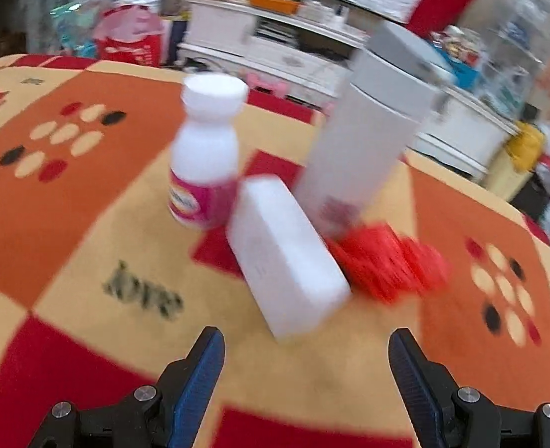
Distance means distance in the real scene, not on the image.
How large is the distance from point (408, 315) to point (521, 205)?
6.078 feet

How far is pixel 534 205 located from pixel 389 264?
1.92 meters

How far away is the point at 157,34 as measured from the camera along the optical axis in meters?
1.23

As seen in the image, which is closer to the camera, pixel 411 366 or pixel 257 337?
pixel 411 366

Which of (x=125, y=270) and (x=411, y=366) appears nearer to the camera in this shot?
(x=411, y=366)

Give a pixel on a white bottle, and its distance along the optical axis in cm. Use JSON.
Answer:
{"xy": [206, 158], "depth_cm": 19.1}

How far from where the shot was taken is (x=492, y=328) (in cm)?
22.4

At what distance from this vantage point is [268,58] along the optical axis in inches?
58.90

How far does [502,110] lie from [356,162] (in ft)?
5.28

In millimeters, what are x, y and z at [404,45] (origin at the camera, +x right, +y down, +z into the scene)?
(70, -105, 144)

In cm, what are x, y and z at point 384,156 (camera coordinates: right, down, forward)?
(7.4, -4.7, 19.8)

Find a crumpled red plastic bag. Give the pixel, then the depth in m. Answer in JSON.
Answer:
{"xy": [390, 263], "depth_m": 0.197}

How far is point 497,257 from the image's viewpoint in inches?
11.97

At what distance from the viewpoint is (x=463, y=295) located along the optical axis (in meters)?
0.24

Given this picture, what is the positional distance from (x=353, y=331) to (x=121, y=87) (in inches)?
16.13

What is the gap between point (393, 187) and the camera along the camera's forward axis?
0.33m

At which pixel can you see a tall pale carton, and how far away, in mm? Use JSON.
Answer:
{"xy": [370, 133], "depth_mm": 185}

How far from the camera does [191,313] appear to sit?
7.11 inches

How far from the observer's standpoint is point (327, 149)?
0.688 ft

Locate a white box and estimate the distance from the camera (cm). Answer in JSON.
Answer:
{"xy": [285, 258], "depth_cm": 15.6}

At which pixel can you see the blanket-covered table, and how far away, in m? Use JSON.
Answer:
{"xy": [61, 213], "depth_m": 0.204}

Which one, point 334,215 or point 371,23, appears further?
point 371,23
